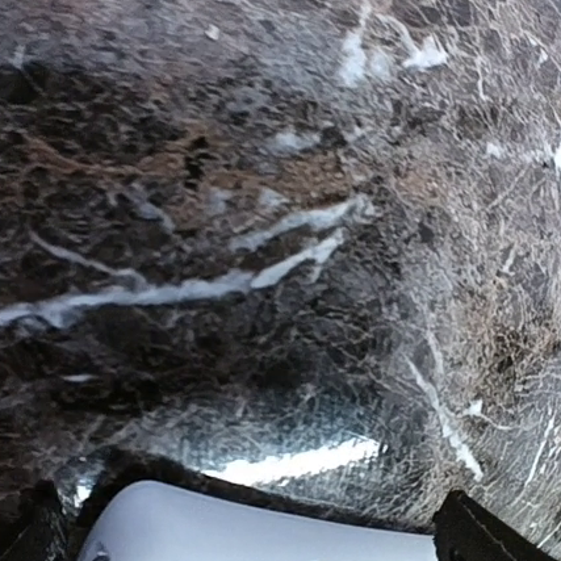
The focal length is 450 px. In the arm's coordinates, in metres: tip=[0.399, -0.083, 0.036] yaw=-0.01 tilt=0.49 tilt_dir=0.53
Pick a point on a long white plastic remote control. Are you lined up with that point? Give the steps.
Long white plastic remote control: at (167, 543)
Where the gripper would land: (224, 489)
Gap right in the image ≈ -0.019 m
Gap up in the image ≈ -0.003 m
Image right, in the arm's axes = (cos(yaw), sin(yaw)) = (cos(-0.01), sin(-0.01)) = (1.000, -0.010)
Image up, in the arm's axes = (-sin(yaw), cos(yaw)) = (0.010, 1.000)
Move = gap right · image right + gap up · image up = -0.019 · (1.000, -0.010) + (-0.003) · (0.010, 1.000) = (-0.019, -0.003) m
New position = tip + move = (0.399, -0.083) + (-0.019, -0.003) = (0.380, -0.086) m
Length of the move = √((-0.019)² + (-0.003)²) = 0.019 m
Lined up (within 0.02 m)? 0.019 < 0.02, so yes
